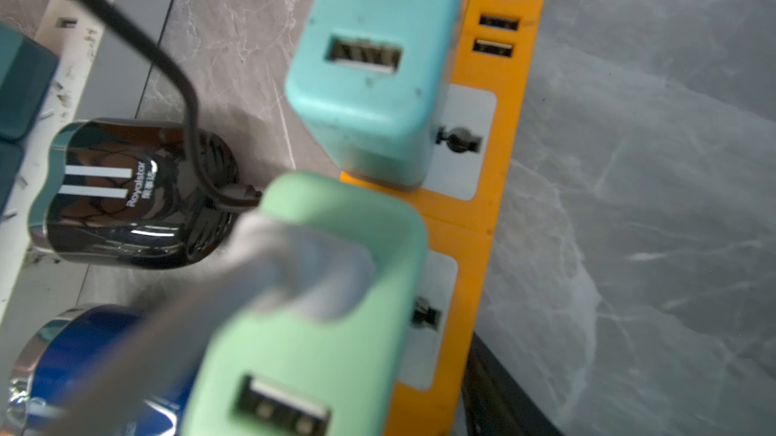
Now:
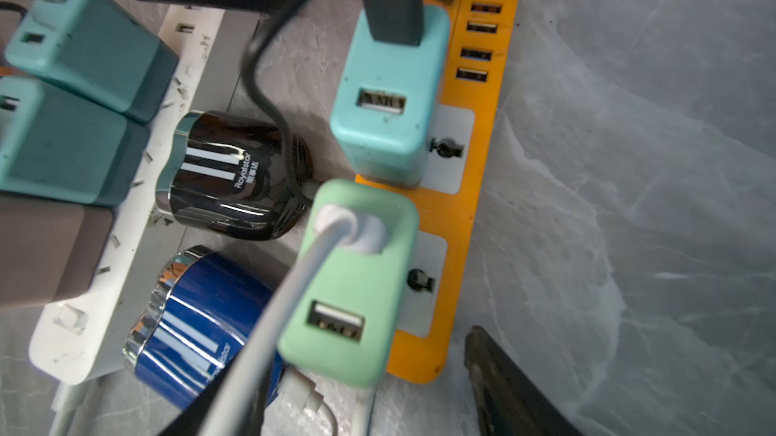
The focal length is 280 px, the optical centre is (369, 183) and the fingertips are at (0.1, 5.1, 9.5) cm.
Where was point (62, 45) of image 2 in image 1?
out of view
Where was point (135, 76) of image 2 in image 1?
out of view
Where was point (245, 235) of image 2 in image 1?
[155, 264]
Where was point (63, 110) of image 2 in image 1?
out of view
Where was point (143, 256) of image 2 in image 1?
[24, 306]
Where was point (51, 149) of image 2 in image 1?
out of view
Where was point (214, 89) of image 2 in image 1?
[113, 93]
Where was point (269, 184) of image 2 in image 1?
[180, 198]
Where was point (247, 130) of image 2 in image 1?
[142, 134]
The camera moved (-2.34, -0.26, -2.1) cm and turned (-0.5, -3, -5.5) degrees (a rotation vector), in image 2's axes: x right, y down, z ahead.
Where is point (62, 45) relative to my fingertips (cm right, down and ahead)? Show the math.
Same point in image 1: out of view, so can't triangulate
Depth ≈ 10.9 cm
Right of the camera ≈ -12.0 cm
Down from the camera ≈ -5.0 cm
From the fingertips = (right, down, depth) − fingertips = (-12.0, -5.0, 10.9) − (0.1, 5.1, 9.5) = (-12.1, -10.1, 1.4) cm
Would the fingertips close on that exact spot? no
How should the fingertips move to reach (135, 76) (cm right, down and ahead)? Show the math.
Same point in image 1: out of view, so can't triangulate
Depth ≈ 13.5 cm
Right of the camera ≈ -11.3 cm
Down from the camera ≈ -4.8 cm
From the fingertips = (right, down, depth) − fingertips = (-11.3, -4.8, 13.5) − (0.1, 5.1, 9.5) = (-11.4, -9.9, 4.0) cm
Would the fingertips close on that exact spot? no
